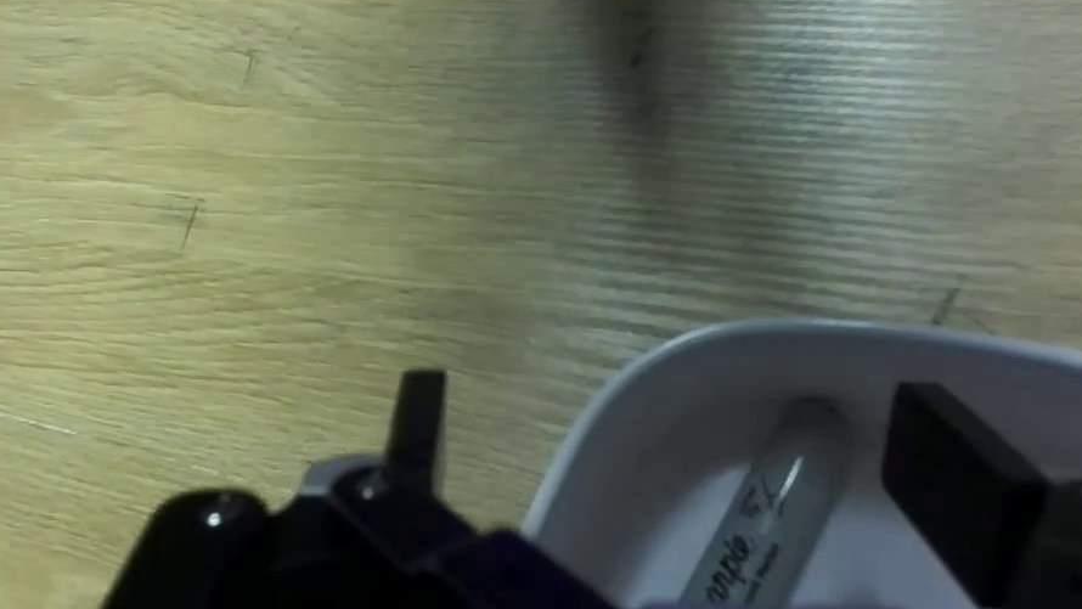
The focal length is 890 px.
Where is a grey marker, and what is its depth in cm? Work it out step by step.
Pixel: (765, 520)
Endpoints: (736, 493), (817, 537)
Size in the image = sqrt((817 - 736)**2 + (537 - 493)**2) = 92 px
Physical size ~ 2.1 cm
Distance from the camera = focal length * physical size / size in the image = 890 * 2.1 / 92 = 20.3 cm
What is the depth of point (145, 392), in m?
0.300
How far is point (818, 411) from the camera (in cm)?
22.1
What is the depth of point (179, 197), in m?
0.319
